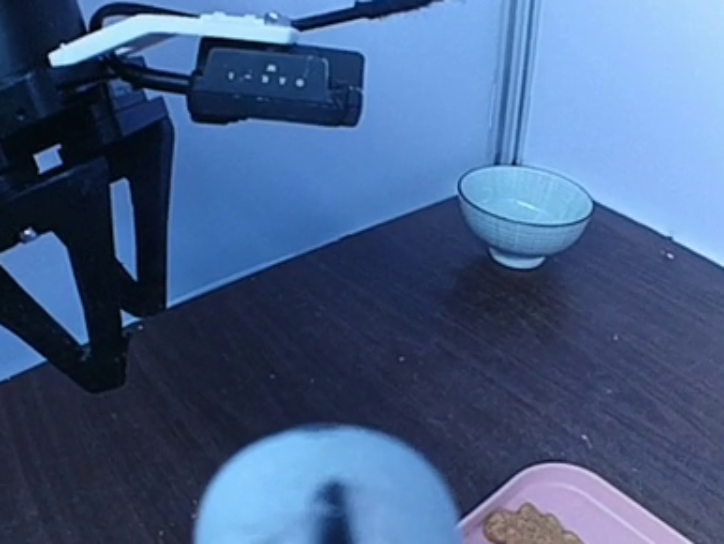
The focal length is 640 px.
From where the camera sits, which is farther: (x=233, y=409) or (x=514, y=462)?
(x=233, y=409)

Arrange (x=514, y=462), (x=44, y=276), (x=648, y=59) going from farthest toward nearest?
(x=648, y=59) → (x=44, y=276) → (x=514, y=462)

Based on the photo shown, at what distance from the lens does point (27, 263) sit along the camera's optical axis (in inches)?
16.35

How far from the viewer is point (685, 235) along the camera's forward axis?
593 millimetres

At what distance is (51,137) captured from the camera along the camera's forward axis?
175 millimetres

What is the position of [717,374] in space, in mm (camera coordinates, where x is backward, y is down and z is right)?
(-409, 69, 259)

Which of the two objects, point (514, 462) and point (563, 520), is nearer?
point (563, 520)

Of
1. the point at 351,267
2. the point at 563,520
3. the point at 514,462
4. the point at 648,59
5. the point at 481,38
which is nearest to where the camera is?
the point at 563,520

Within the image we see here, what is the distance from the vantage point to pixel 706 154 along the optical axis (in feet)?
1.80

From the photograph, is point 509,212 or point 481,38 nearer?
point 509,212

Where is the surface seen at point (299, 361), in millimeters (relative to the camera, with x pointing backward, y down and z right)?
(-417, 59, -42)

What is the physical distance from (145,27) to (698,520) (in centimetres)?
35.3

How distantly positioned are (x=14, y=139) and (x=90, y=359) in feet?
0.24

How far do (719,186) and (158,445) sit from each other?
0.54 m

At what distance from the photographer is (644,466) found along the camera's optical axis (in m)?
0.34

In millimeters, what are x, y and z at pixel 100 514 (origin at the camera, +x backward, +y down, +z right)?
(-304, 128, -141)

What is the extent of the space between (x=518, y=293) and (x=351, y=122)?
326 mm

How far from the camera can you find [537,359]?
0.42 metres

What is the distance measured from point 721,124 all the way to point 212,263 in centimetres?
48.4

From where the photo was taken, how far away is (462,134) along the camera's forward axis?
68.8cm

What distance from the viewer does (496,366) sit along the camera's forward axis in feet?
1.36

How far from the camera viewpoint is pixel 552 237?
473 mm

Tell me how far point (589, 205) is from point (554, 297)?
82 millimetres
